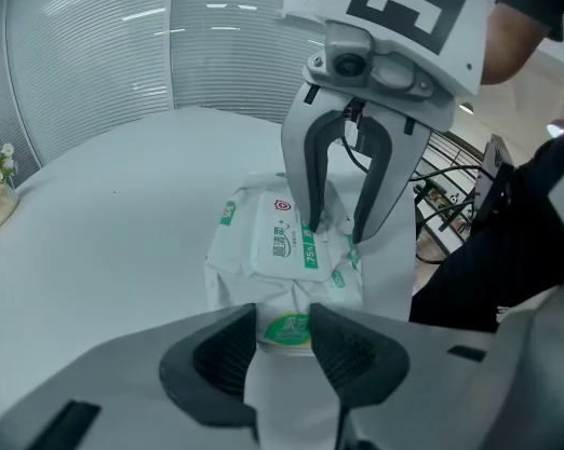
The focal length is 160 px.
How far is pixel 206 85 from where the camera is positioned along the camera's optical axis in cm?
63.7

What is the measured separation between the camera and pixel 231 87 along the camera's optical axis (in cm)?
68.4

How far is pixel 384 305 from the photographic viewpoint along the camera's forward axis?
142 mm

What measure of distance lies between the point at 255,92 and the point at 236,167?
78.2 cm

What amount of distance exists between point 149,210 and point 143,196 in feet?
0.13

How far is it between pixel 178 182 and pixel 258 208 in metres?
0.17

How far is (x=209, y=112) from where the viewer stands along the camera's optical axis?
21.65 inches

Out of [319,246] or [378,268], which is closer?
[319,246]

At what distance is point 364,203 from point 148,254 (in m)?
0.21

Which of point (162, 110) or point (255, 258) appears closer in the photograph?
point (255, 258)

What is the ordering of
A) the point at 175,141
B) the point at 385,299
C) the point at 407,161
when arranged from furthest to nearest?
the point at 175,141 → the point at 385,299 → the point at 407,161

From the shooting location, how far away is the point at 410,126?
83 millimetres

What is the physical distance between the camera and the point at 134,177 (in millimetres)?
223

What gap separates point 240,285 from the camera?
0.369 feet

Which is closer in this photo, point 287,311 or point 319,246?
point 287,311

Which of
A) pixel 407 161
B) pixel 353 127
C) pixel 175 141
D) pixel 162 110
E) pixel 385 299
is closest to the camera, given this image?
pixel 407 161

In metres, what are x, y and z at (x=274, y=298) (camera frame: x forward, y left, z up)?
(0.109, 0.005, -0.052)

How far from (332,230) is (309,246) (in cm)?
2.7

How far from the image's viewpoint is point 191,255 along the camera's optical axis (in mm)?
150

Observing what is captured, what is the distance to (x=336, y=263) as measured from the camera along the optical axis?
12.5 cm

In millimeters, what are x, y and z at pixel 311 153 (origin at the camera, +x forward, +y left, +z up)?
(119, -23, 55)

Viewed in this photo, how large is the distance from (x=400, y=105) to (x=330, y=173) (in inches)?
8.76

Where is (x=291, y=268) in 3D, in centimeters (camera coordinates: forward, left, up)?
(11.9, -0.7, -3.2)
